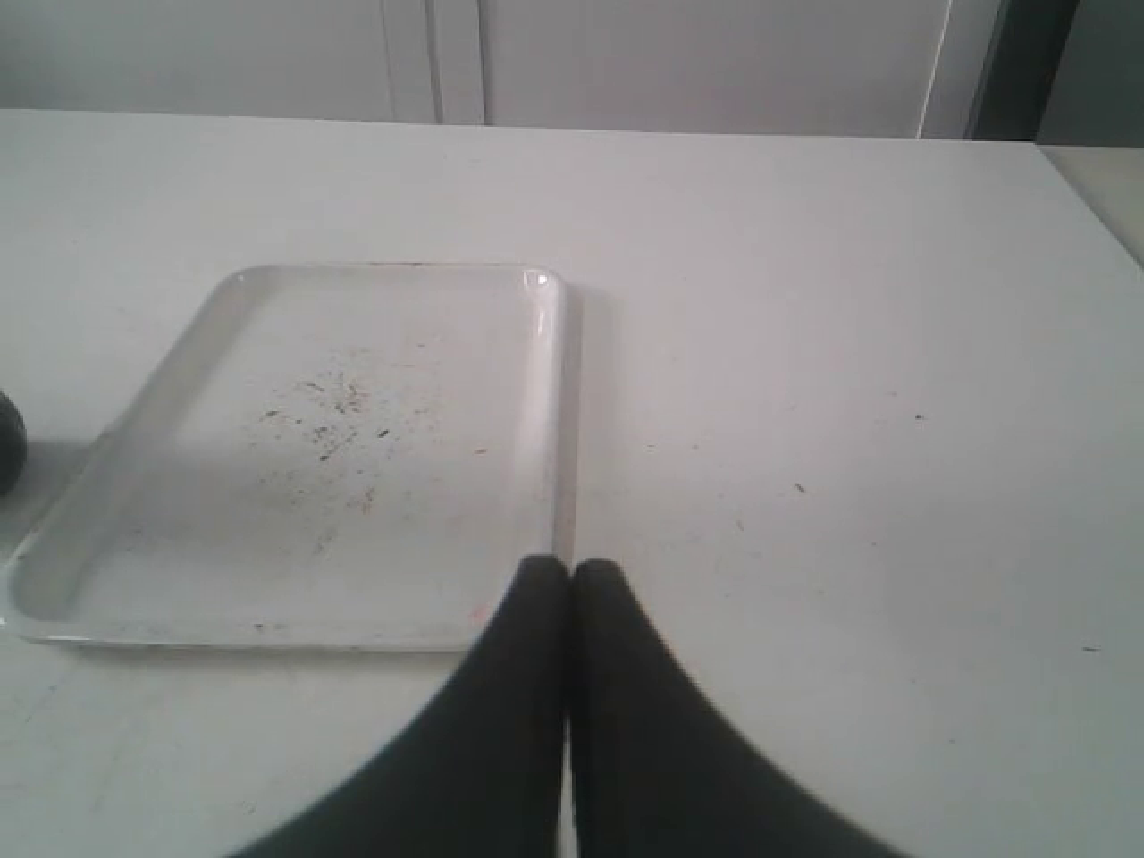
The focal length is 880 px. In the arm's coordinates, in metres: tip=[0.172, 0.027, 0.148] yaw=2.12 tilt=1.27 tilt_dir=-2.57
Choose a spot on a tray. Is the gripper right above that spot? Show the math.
Tray: pixel (328, 474)
Going straight down, the gripper lands: below the picture
Error right in the picture ≈ -0.109 m
Error up in the picture ≈ 0.201 m
Picture right, in the arm's axes = (cos(yaw), sin(yaw)) = (cos(2.12), sin(2.12)) = (-0.522, 0.853)
Picture up, in the arm's axes = (-sin(yaw), cos(yaw)) = (-0.853, -0.522)
Move = error right · picture right + error up · picture up = -0.109 · (-0.522, 0.853) + 0.201 · (-0.853, -0.522) = (-0.115, -0.198) m
Goal = tip + move = (0.172, 0.027) + (-0.115, -0.198) = (0.057, -0.171) m
Distance to move = √((-0.115)² + (-0.198)²) = 0.229 m
Lined up (within 0.02 m)? 0.229 ≥ 0.02, so no
